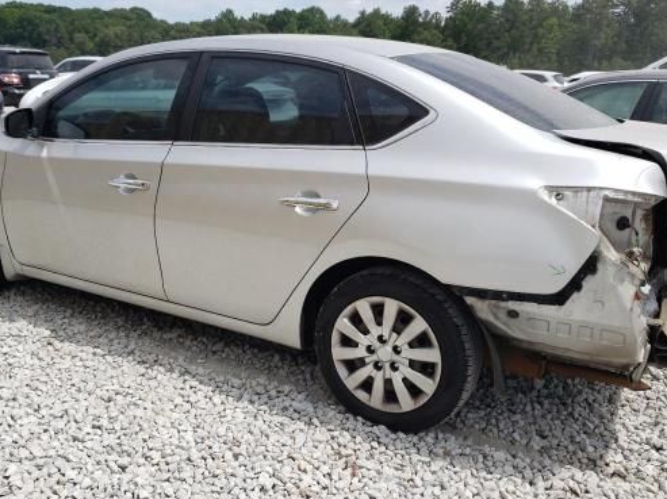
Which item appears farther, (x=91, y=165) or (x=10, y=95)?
(x=10, y=95)

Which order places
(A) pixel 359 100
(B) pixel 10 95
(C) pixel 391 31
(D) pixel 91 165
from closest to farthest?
(A) pixel 359 100
(D) pixel 91 165
(B) pixel 10 95
(C) pixel 391 31

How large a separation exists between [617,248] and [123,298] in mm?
2555

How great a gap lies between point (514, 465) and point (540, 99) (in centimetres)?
169

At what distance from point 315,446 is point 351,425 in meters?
0.22

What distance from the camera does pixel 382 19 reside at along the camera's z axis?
258 feet

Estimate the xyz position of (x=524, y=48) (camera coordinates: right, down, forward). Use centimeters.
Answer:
(2014, -2133, 7492)

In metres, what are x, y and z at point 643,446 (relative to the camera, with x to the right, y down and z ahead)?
(1.35, 0.86, 3.09)

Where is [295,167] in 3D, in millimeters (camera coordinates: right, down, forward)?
(-171, -371, 3128)

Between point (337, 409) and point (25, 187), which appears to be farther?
point (25, 187)

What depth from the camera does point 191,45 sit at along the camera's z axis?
365cm

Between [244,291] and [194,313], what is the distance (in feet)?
1.24

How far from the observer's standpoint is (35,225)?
4.06 metres

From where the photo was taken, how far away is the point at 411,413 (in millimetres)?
3015

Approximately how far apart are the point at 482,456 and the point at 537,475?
23cm

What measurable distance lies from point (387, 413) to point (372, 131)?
1.24 metres

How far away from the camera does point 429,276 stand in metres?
2.90

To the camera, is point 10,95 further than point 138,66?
Yes

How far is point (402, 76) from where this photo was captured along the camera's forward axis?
3070 millimetres

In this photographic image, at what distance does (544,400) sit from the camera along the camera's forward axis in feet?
11.4

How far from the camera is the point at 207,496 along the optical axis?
260 centimetres

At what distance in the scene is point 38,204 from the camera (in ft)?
13.2

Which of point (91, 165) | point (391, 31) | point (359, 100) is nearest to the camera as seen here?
point (359, 100)
